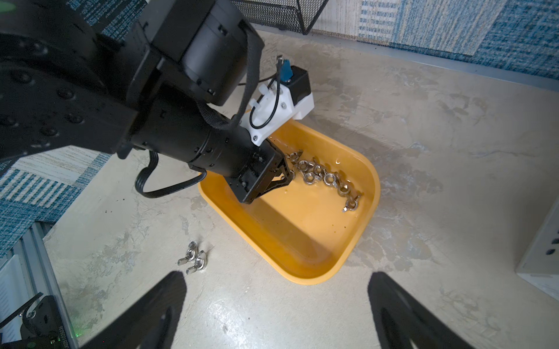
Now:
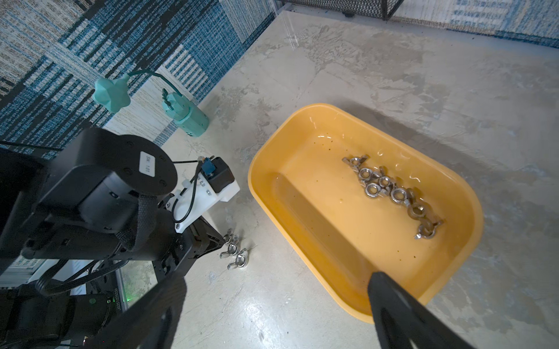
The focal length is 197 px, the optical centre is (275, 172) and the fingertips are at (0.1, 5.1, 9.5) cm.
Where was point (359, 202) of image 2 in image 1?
[300, 190]
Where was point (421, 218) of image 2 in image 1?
[346, 195]
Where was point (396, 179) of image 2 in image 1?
[326, 166]
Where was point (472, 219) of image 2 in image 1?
[374, 189]
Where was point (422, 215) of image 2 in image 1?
[347, 192]
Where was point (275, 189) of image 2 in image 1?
[228, 190]
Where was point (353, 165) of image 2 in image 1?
[293, 159]
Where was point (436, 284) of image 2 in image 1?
[352, 242]
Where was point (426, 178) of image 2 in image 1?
[347, 162]
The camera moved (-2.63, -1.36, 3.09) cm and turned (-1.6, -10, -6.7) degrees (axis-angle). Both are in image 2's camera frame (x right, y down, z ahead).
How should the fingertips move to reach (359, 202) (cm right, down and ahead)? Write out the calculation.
Match in image 1: (300, 190)
Lens distortion: small
Without the rotation = (300, 190) rotated by (1.6, 10, 6.7) degrees = (334, 190)
Disparity in x = 334 - 359 = -25 px
Pixels from centre = 334 - 275 = 59 px
Depth = (focal length × move right - pixels from centre × move ahead) / disparity = (197 × (-2.63) - 59 × 3.09) / (-25) = (-518.11 - 182.31) / (-25) = -700.42 / (-25) = 28.0 cm
Right of the camera ≈ 12.0 cm
Down from the camera ≈ 3.9 cm
From the fingertips = (right, down, depth) - fingertips = (12.0, 3.9, 28.0) - (0.1, 5.1, 9.5) = (11.9, -1.2, 18.5) cm
Between the fingers? no
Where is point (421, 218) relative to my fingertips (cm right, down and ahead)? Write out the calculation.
Match in image 1: (346, 195)
Lens distortion: small
Without the rotation = (346, 195) rotated by (1.6, 10, 6.7) degrees = (384, 202)
Disparity in x = 384 - 421 = -37 px
Pixels from centre = 384 - 275 = 109 px
Depth = (focal length × move right - pixels from centre × move ahead) / disparity = (197 × (-2.63) - 109 × 3.09) / (-37) = (-518.11 - 336.81) / (-37) = -854.92 / (-37) = 23.1 cm
Right of the camera ≈ 17.2 cm
Down from the camera ≈ 5.0 cm
From the fingertips = (right, down, depth) - fingertips = (17.2, 5.0, 23.1) - (0.1, 5.1, 9.5) = (17.1, -0.1, 13.6) cm
Between the fingers? no
